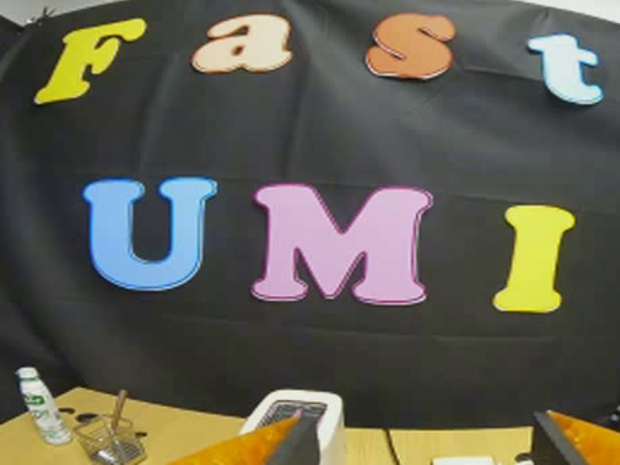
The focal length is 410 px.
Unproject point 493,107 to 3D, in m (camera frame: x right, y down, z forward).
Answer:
(0.367, -0.315, 0.770)

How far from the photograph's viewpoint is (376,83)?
812 mm

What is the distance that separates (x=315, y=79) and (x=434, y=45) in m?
0.274

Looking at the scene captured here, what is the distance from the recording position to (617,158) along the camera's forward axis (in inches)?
28.29

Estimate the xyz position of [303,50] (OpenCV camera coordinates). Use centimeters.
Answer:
(-4.6, -46.7, 83.8)

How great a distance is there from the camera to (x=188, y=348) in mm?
882

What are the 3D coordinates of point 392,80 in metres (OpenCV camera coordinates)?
(0.152, -0.373, 0.807)

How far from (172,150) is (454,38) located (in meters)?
0.690

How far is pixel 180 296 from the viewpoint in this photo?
0.882 m

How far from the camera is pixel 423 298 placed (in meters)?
0.798

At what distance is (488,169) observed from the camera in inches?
30.47

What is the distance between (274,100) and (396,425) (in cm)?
85.7

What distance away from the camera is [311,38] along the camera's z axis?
0.835 metres

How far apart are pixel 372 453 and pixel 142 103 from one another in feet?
3.391

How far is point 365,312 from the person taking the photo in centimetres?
81.8

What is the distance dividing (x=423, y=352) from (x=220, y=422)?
19.83 inches

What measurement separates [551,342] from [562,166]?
0.448 meters

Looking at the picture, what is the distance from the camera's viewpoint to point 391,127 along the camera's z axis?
2.645ft
